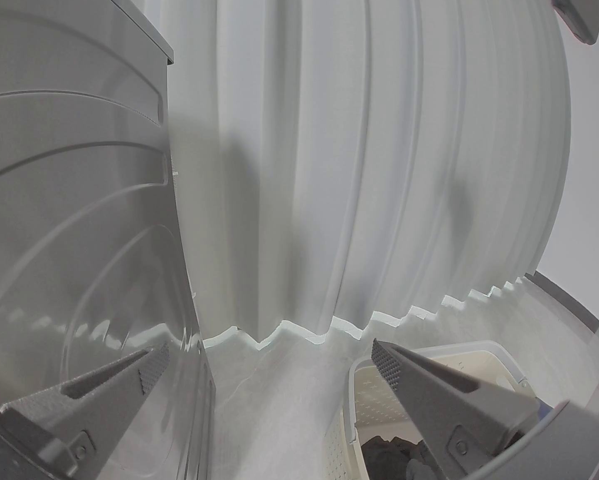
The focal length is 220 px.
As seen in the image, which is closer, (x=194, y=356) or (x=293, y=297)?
(x=194, y=356)

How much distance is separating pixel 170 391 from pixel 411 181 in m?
0.822

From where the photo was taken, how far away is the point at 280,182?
543 millimetres

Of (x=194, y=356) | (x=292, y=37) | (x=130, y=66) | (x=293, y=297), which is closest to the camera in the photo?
(x=130, y=66)

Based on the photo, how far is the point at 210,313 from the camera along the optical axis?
2.102 feet

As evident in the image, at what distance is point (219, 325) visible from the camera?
2.241ft

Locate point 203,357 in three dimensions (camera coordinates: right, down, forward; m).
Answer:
(-0.216, 0.278, 0.437)

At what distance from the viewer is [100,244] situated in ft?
0.402

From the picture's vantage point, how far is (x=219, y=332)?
69.8cm

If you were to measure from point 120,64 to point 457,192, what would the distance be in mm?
979

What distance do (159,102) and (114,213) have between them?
0.598 feet

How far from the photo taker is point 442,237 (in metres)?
0.809

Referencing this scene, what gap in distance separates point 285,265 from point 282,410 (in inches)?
17.25

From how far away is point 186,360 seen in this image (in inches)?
12.12

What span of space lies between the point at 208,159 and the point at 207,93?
0.538 ft

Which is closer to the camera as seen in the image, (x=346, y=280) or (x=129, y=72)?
(x=129, y=72)

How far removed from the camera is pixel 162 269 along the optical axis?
0.248 m

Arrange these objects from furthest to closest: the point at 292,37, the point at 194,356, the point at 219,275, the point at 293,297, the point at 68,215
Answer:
the point at 293,297 > the point at 219,275 > the point at 292,37 > the point at 194,356 > the point at 68,215

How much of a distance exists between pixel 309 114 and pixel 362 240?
0.415 m

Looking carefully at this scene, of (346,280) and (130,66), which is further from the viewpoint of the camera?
(346,280)

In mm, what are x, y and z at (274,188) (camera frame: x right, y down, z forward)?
(-60, -128, 527)

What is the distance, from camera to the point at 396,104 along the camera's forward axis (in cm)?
51.8

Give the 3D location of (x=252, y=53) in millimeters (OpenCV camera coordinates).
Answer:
(-90, -412, 376)
